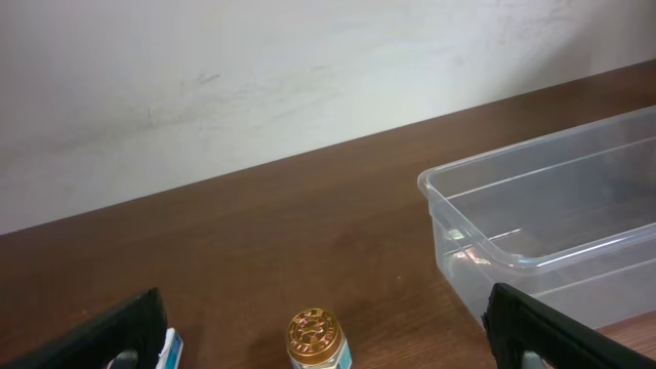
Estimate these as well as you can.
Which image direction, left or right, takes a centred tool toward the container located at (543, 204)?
right
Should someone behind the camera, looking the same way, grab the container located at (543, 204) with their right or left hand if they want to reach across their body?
left
